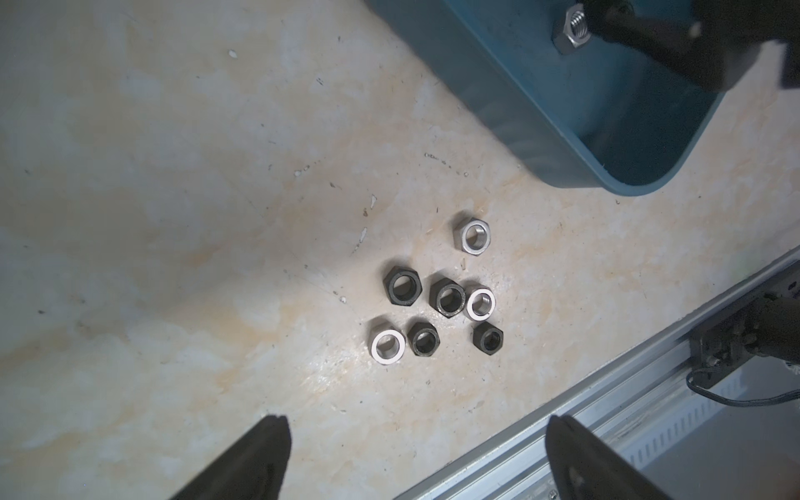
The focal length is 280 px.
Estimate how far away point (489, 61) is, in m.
0.126
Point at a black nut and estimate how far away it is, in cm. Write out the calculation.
Position in the image: (487, 336)
Opposite edges: (474, 330), (502, 346)
Size in pixels = √((502 − 474)² + (346 − 330)²) = 32 px
Actual size ≈ 2.5 cm
Distance from the camera = focal length × actual size ÷ size in pixels = 280 × 2.5 ÷ 32 = 21.9 cm
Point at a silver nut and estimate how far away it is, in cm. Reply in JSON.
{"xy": [473, 236], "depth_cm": 20.7}
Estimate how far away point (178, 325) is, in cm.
16.2
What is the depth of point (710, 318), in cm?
30.0
